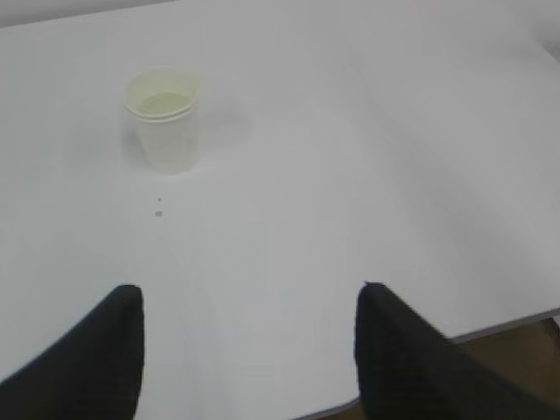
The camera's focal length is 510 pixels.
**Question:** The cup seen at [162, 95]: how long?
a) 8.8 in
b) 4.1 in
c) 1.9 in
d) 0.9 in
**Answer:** b)

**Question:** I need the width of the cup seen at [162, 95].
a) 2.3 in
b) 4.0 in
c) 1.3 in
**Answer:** a)

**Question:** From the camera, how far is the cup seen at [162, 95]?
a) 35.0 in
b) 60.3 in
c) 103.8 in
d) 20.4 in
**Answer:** d)

